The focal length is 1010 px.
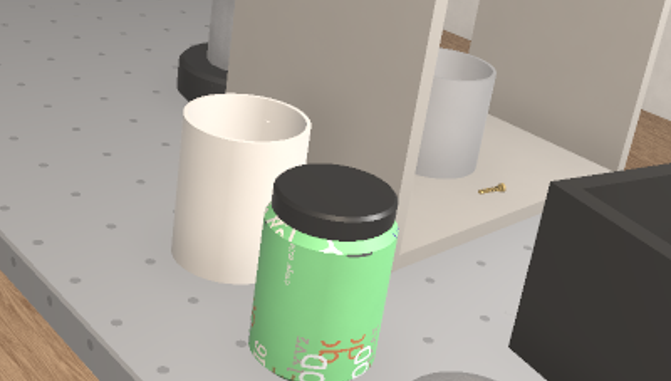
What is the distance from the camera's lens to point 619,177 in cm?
62.4

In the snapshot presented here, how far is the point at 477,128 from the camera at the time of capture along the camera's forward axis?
0.84m

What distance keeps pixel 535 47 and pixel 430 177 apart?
19.6cm

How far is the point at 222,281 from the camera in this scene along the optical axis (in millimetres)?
676

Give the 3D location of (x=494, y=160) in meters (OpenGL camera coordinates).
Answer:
(0.143, 0.027, -0.901)

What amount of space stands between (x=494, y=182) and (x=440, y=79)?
0.11 m

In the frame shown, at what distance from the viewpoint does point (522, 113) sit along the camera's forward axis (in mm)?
978

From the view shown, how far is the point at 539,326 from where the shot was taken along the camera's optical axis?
626 millimetres

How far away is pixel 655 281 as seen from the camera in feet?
1.78

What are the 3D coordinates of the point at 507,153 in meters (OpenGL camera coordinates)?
(0.158, 0.034, -0.920)

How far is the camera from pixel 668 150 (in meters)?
2.84

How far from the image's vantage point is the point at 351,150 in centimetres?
71.3
